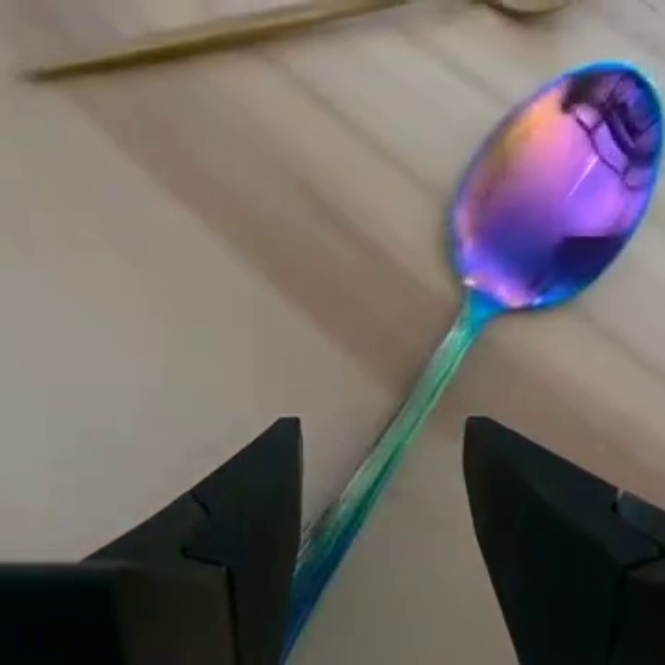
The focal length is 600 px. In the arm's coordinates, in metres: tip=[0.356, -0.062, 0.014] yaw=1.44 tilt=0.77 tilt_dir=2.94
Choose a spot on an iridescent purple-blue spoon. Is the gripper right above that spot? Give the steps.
Iridescent purple-blue spoon: at (562, 157)
Going straight down, the gripper lands at: (374, 465)
Error right in the image ≈ 0.046 m
Error up in the image ≈ 0.073 m
Image right, in the arm's axes = (cos(yaw), sin(yaw)) = (cos(1.44), sin(1.44)) = (0.130, 0.991)
Image up, in the arm's axes = (-sin(yaw), cos(yaw)) = (-0.991, 0.130)
Move = error right * image right + error up * image up = 0.046 * (0.130, 0.991) + 0.073 * (-0.991, 0.130) = (-0.066, 0.055) m
Target = tip + move = (0.356, -0.062) + (-0.066, 0.055) = (0.290, -0.007) m
Length of the move = sqrt((-0.066)^2 + 0.055^2) = 0.086 m
Lined up (within 0.02 m)? 0.086 >= 0.02, so no
